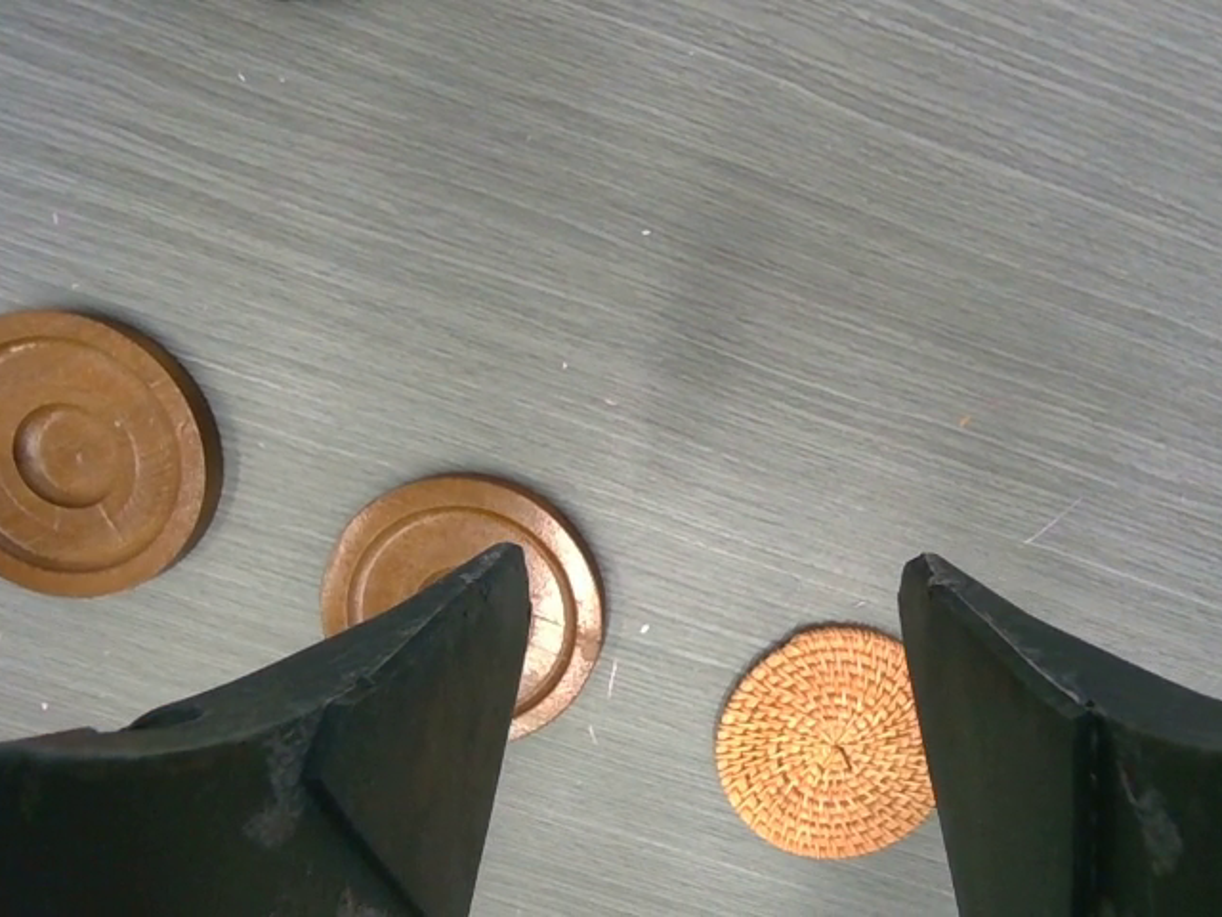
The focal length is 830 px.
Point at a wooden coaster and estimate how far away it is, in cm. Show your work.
Position in the image: (73, 428)
Edge pixels: (75, 316), (75, 595)
Apparent span = 595 − 316 = 279 px
True span ≈ 10.7 cm
Depth = focal length × true span / apparent span = 830 × 10.7 / 279 = 31.8 cm
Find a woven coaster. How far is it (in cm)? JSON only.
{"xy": [820, 749], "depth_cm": 33.5}
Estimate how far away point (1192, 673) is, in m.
0.34
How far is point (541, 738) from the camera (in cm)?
34.0
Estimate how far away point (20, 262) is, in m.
0.30
